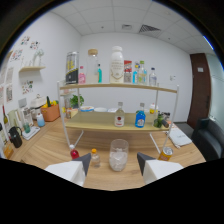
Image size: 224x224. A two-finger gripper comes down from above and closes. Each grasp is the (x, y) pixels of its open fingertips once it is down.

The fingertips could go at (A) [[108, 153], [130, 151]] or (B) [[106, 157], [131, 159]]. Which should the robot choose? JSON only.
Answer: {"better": "A", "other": "slips"}

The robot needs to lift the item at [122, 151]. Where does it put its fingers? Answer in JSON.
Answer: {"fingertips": [[107, 149], [130, 151]]}

